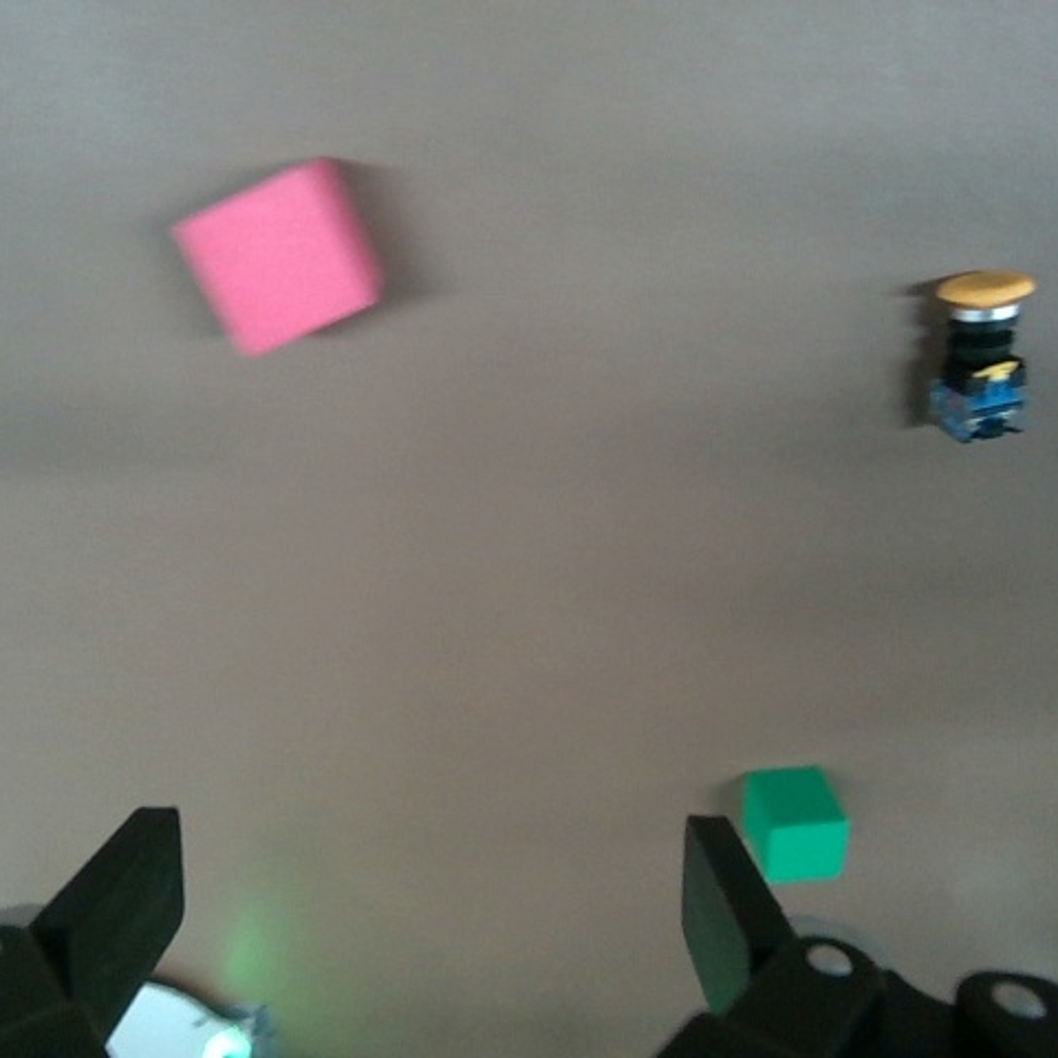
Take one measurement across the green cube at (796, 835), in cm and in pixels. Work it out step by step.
Actual size ≈ 6.9 cm
Opposite edges: (792, 768), (800, 880)
Size in pixels = √((800 − 792)² + (880 − 768)²) = 112 px
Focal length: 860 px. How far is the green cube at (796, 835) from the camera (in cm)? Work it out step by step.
Depth = focal length × actual size / size in pixels = 860 × 6.9 / 112 = 53.0 cm
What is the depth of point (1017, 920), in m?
0.648
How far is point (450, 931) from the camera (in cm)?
62.7
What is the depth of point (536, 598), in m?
0.498
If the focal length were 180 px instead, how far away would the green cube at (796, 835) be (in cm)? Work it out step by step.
Depth = focal length × actual size / size in pixels = 180 × 6.9 / 112 = 11.1 cm
